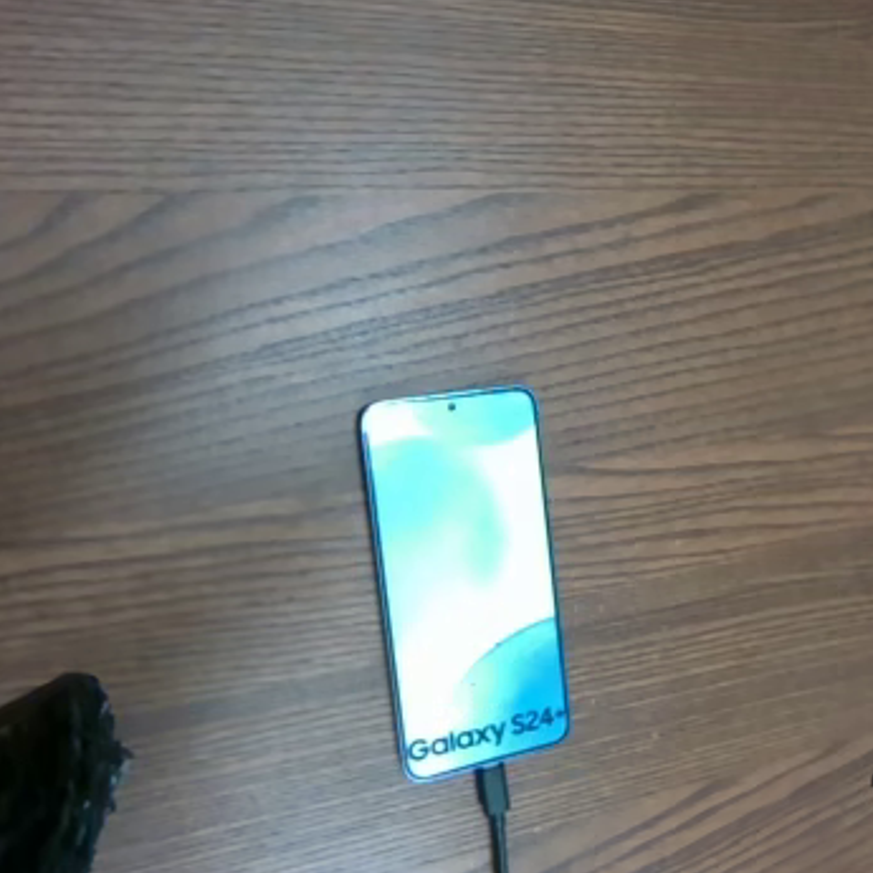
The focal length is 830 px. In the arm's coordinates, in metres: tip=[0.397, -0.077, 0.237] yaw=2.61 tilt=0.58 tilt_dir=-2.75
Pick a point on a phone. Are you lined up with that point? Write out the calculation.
Phone: at (449, 444)
Where the gripper would land: (284, 513)
Gap right in the picture: about 0.064 m
Gap up in the picture: about 0.028 m
Picture right, in the arm's axes = (cos(yaw), sin(yaw)) = (cos(2.61), sin(2.61)) = (-0.862, 0.507)
Picture up, in the arm's axes = (-sin(yaw), cos(yaw)) = (-0.507, -0.862)
Move = gap right * picture right + gap up * picture up = 0.064 * (-0.862, 0.507) + 0.028 * (-0.507, -0.862) = (-0.069, 0.008) m
New position = tip + move = (0.397, -0.077) + (-0.069, 0.008) = (0.328, -0.069) m
Length of the move = sqrt((-0.069)^2 + 0.008^2) = 0.069 m
Lined up (within 0.02 m)? 0.069 >= 0.02, so no
